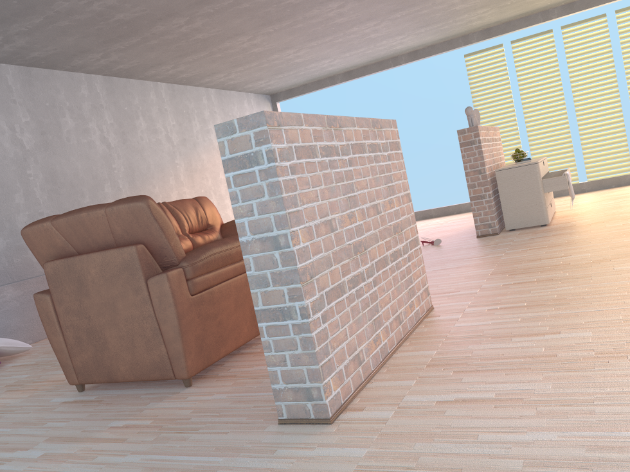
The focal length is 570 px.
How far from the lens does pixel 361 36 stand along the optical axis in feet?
22.6

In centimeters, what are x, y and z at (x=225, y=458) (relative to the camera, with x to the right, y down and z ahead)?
(-29, 71, 181)

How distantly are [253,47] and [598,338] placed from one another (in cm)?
515

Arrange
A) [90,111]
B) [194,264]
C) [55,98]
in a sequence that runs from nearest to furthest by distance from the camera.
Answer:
1. [194,264]
2. [55,98]
3. [90,111]

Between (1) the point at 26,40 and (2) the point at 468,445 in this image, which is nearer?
(2) the point at 468,445

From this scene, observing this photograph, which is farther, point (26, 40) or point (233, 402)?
point (26, 40)

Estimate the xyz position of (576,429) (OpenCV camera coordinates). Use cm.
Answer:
(71, 52, 154)

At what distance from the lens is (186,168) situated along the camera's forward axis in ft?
23.7

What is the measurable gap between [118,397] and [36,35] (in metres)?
3.34

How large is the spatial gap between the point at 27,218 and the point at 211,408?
3.66 metres

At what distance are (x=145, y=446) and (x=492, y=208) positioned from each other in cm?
421

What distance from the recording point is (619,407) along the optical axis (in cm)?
161

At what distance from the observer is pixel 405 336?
2682mm

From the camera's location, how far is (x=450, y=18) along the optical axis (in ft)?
22.7

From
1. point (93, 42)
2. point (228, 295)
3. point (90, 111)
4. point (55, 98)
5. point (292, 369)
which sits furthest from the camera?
point (90, 111)

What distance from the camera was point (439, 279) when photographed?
3.94m

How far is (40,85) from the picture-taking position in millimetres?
5462

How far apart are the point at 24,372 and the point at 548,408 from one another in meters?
3.31

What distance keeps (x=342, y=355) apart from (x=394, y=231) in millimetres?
892

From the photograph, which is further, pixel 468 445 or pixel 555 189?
pixel 555 189

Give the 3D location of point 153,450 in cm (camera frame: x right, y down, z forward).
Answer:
(-56, 75, 200)

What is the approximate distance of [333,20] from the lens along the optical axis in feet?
19.5

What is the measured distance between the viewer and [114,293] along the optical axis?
2.65 metres
